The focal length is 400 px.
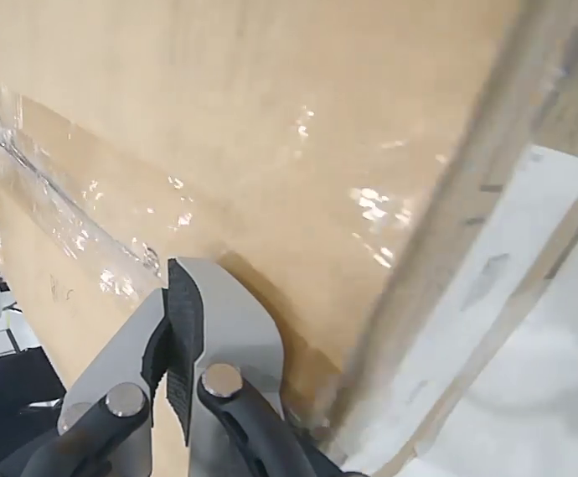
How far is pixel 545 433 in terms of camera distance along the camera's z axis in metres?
0.220

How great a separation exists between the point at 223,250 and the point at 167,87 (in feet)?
0.170

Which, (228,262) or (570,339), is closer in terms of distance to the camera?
(228,262)

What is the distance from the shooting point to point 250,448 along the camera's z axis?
6.9 cm

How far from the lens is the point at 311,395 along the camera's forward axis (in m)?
0.101

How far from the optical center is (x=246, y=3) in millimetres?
95

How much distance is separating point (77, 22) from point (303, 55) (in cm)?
11.3

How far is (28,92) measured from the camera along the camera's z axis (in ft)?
0.632

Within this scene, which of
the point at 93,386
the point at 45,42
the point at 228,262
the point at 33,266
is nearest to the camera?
the point at 93,386

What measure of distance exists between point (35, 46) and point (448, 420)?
302mm

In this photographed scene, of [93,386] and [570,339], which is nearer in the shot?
[93,386]

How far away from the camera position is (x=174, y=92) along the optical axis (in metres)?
0.117

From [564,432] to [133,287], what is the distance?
21.3cm

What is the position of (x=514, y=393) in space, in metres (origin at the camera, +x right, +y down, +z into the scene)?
(0.113, 0.079, 0.228)

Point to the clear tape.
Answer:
(76, 209)

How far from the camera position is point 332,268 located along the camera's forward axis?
0.089m

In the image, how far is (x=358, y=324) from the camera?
87mm

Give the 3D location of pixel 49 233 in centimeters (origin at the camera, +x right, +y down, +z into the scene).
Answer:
(-13.2, -0.2, 20.6)
